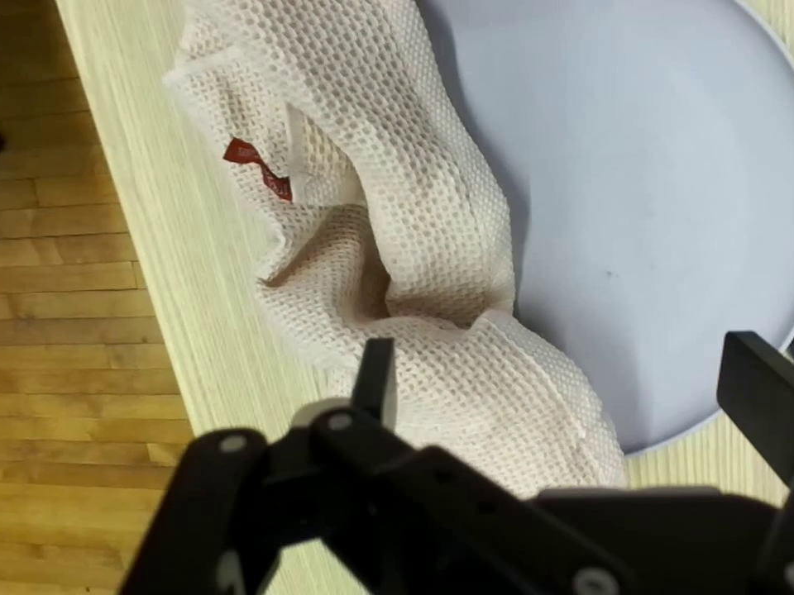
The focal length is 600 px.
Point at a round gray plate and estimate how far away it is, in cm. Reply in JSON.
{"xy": [671, 182], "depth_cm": 29.4}
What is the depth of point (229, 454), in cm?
10.3
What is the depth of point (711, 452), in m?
0.334
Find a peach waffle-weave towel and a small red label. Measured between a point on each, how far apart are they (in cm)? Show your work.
Peach waffle-weave towel: at (447, 198), depth ≈ 28.3 cm
Small red label: at (242, 153), depth ≈ 27.9 cm
Gap across the image ≈ 9.7 cm
Depth gap = 28.3 - 27.9 = 0.4 cm
Total distance = sqrt(gap across the image^2 + depth gap^2) = sqrt(9.7^2 + 0.4^2) = 9.7 cm
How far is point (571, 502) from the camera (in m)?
0.092
